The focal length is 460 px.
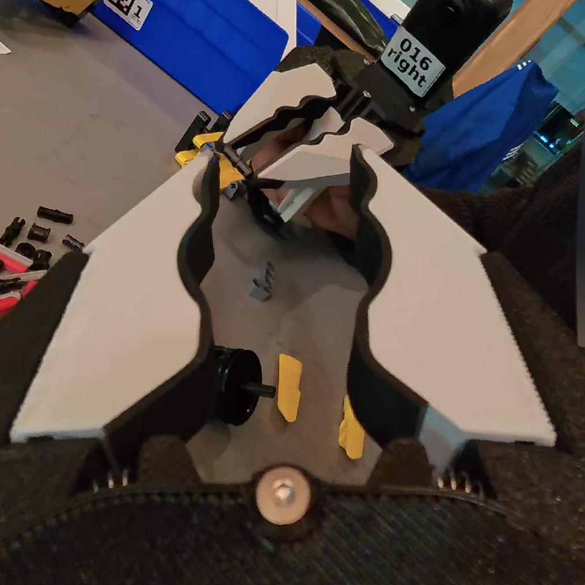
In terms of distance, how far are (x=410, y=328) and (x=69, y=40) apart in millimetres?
379

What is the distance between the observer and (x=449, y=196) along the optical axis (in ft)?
1.330

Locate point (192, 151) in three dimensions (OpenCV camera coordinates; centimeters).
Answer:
(-7.4, -10.7, 33.1)

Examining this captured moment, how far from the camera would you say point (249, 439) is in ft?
0.751

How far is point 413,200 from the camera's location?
4.22 inches

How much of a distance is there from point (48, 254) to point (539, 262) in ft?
0.922

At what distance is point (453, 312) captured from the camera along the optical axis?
82 millimetres

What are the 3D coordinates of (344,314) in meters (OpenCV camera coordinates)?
(0.037, 0.012, 0.342)

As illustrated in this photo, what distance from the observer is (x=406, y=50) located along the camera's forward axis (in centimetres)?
26.8

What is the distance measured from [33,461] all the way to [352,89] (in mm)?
245

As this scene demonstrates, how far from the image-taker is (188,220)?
10.1 cm

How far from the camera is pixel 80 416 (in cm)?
6.9

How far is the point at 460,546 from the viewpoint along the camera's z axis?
54 millimetres

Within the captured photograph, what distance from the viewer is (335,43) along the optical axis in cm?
148.4

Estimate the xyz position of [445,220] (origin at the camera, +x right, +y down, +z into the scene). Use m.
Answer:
(0.034, -0.017, 0.101)
